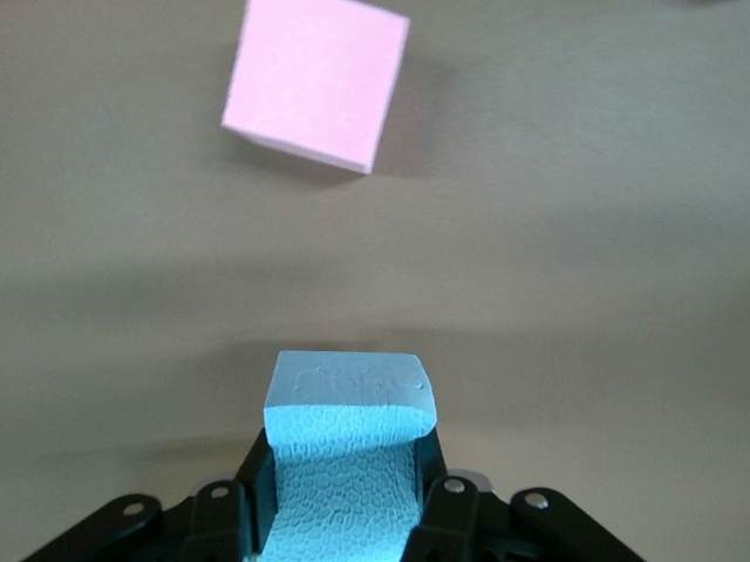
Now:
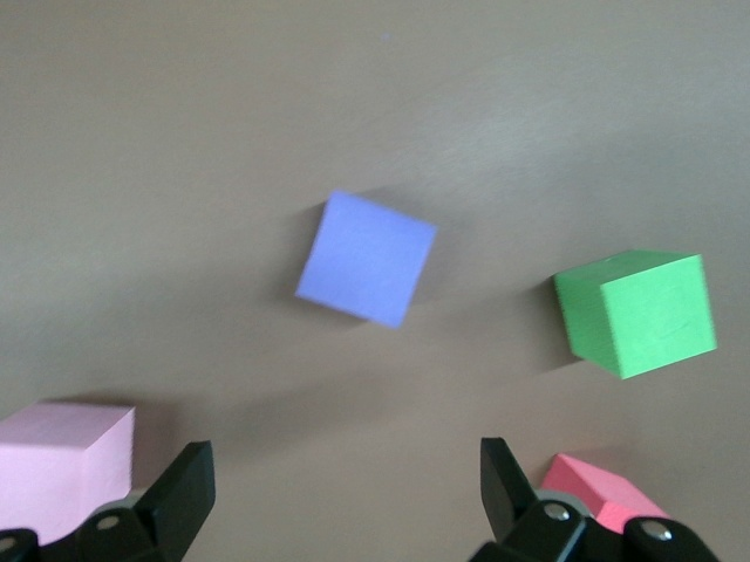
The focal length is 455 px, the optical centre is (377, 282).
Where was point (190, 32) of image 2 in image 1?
out of view
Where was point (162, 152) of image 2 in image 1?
out of view
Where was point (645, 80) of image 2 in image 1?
out of view
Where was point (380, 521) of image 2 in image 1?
[660, 286]
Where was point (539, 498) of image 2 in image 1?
on the gripper
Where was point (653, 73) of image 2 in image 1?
out of view
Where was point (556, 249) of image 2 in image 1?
out of view
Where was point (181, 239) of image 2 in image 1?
out of view
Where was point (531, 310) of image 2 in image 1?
out of view
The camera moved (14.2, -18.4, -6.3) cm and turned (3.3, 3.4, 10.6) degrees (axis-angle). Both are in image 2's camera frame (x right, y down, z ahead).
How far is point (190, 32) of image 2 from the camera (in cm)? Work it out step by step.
Same point in image 1: out of view, so can't triangulate
Depth ≈ 27.8 cm
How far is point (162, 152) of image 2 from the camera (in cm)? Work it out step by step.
Same point in image 1: out of view, so can't triangulate
Depth ≈ 28.5 cm
